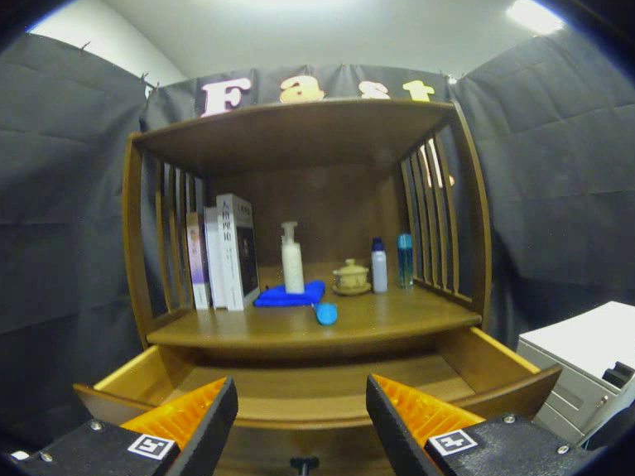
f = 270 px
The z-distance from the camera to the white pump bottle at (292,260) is 58.8 centimeters.
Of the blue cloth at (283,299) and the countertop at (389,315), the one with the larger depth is the blue cloth.
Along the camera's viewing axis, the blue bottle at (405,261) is 60.0 centimeters out.
